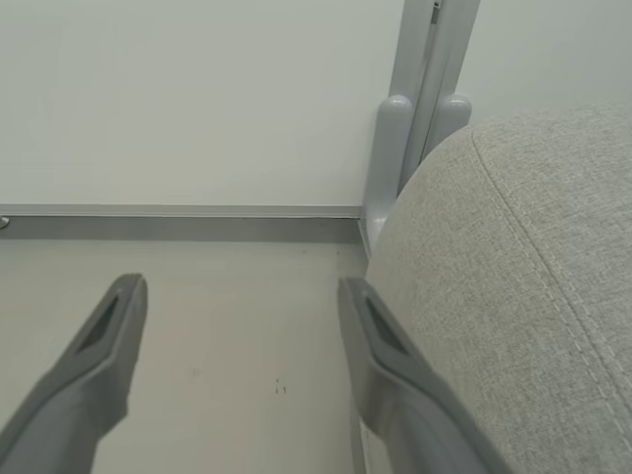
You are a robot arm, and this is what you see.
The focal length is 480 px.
<question>What's the camera's distance to pixel 166,459?</question>
<answer>It's 433 mm away.</answer>
<question>Give me the range from the camera to pixel 415,64.</question>
<answer>Roughly 552 mm.</answer>
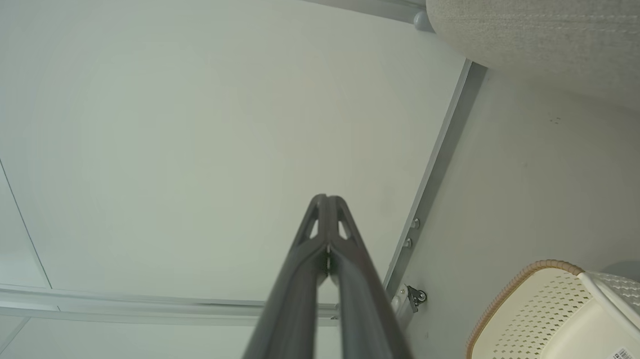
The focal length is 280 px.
<question>What's the camera's distance to pixel 605,31?</question>
<answer>It's 159 mm away.</answer>
<question>Give me the range from the camera to pixel 594,117.</question>
<answer>Roughly 428 mm.</answer>
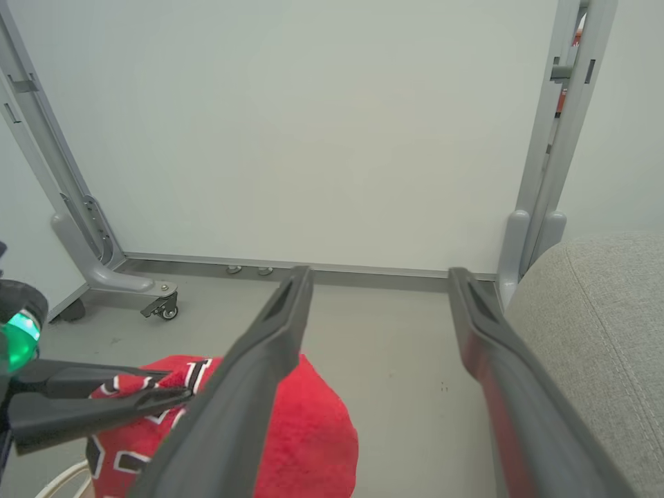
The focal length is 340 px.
<question>What's the camera's distance to pixel 429,453?</question>
<answer>It's 477 mm away.</answer>
<question>Give me the range from the camera to pixel 581,26.</question>
<answer>Roughly 436 mm.</answer>
